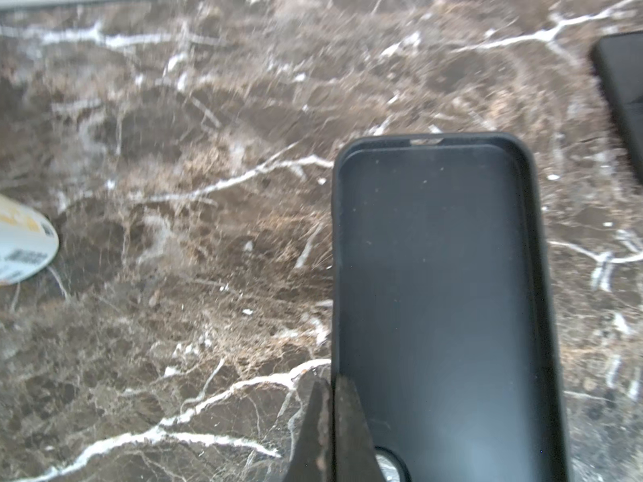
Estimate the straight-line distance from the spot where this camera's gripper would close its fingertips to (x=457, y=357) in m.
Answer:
0.051

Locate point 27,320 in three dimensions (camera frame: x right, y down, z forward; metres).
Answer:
(-0.235, 0.059, 0.226)

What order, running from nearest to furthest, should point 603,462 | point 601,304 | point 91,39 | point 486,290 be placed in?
point 486,290
point 603,462
point 601,304
point 91,39

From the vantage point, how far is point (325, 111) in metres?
0.258

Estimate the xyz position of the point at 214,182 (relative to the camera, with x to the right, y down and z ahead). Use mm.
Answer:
(-95, -49, 246)

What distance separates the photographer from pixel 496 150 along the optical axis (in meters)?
0.108

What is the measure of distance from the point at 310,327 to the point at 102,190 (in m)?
0.218

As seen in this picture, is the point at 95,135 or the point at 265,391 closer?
the point at 265,391

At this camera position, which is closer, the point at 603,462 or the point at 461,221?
the point at 461,221

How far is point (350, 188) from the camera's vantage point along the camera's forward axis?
0.113 meters

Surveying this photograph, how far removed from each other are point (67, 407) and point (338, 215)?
0.254m

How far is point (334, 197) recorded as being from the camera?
0.371ft

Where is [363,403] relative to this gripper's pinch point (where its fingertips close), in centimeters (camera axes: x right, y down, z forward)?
(1.3, 0.7, 0.9)

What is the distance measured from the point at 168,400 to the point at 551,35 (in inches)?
18.55

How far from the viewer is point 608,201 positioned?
226mm

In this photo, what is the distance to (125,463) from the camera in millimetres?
199

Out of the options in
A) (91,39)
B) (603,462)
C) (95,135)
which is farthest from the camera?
(91,39)

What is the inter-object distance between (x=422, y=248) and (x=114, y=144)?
0.955 feet

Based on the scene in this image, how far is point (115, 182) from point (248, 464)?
24.4 cm

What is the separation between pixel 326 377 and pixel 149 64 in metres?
0.325

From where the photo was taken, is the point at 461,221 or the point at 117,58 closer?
the point at 461,221

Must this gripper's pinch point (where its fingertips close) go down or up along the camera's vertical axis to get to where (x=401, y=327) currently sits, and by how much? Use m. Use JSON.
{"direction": "up", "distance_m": 0.019}

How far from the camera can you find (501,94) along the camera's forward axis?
0.255 meters

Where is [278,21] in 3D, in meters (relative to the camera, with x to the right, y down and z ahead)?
(-0.045, -0.215, 0.285)

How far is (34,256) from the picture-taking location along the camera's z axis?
0.720 ft

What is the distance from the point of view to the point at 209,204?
24.1 centimetres

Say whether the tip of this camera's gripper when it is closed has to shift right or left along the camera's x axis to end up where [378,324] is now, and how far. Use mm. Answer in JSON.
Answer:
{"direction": "right", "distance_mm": 20}
